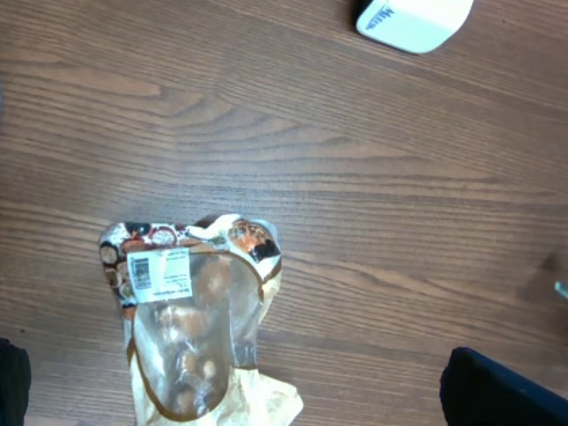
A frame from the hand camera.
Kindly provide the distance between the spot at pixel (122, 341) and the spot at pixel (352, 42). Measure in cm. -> The distance separating the spot at pixel (122, 341) and the spot at pixel (352, 42) is roughly 35.3 centimetres.
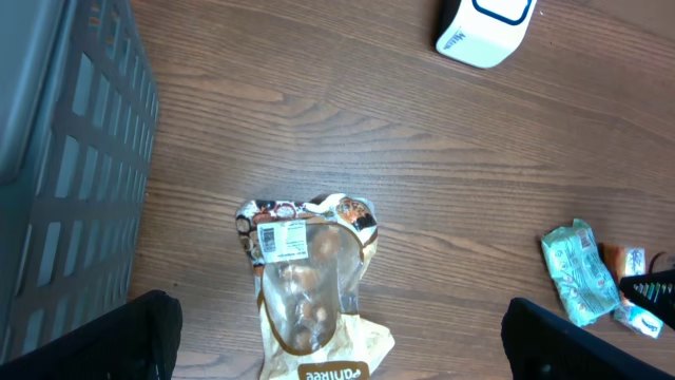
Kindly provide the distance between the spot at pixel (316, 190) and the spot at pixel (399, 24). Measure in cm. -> The distance separating the spot at pixel (316, 190) and the spot at pixel (399, 24) is roughly 23.3 centimetres.
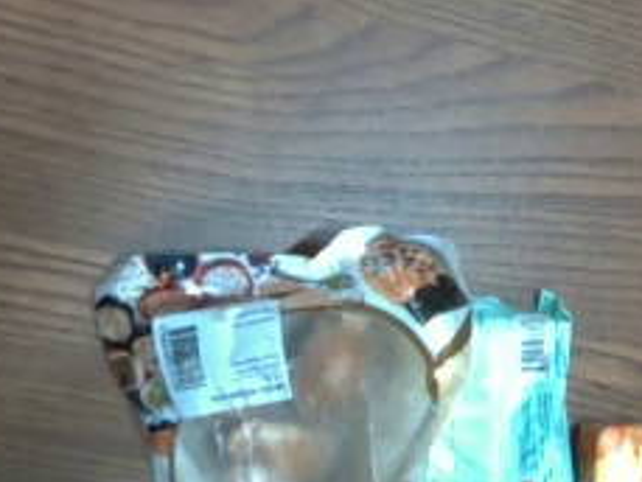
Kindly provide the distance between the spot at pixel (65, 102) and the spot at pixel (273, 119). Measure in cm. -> The distance separating the spot at pixel (65, 102) and the spot at pixel (273, 119) is roughly 8.3 centimetres.
